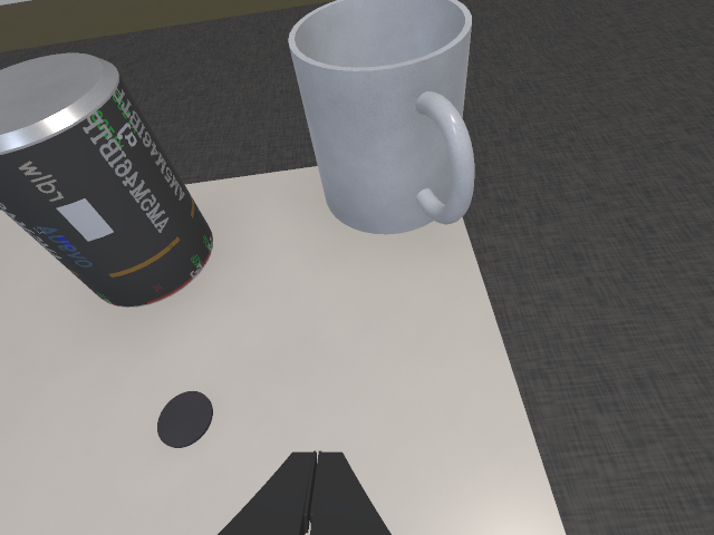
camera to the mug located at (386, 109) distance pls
Approx. 17.8 centimeters
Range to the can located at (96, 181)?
Approx. 16.7 centimeters
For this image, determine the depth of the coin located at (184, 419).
Approx. 18.4 centimeters
